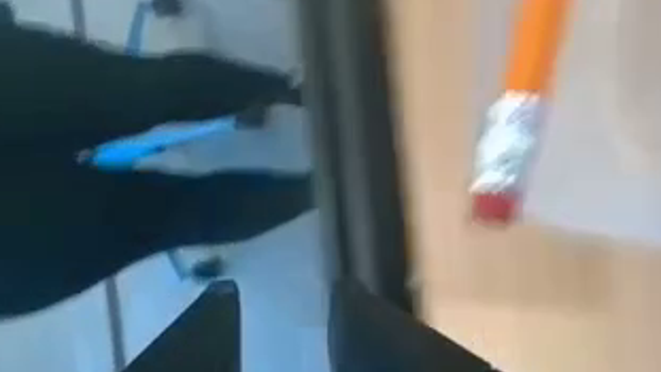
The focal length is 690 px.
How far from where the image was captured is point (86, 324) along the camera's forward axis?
1.881 metres

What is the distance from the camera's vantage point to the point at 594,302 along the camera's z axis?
0.501 ft

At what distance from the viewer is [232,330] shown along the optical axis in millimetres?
82

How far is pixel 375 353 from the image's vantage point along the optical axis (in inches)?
3.34

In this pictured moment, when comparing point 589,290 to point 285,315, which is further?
point 285,315

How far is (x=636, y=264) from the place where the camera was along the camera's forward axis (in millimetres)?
145

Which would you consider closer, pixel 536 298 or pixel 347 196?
pixel 536 298

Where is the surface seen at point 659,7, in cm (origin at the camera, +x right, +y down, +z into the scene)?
(6.0, -3.3, 13.6)

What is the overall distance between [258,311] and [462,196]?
1.320 meters

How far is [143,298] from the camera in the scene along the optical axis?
1.710 m

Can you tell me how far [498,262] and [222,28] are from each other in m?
1.420

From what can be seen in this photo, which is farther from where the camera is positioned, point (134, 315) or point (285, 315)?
point (134, 315)

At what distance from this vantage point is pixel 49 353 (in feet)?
6.743

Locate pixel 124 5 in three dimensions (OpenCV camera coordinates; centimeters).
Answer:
(-55.8, -48.8, 178.4)

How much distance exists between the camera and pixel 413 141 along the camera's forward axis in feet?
0.597

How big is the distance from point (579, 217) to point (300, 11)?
0.299 ft

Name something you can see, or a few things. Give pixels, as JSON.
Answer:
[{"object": "orange pencil", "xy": [536, 7]}]
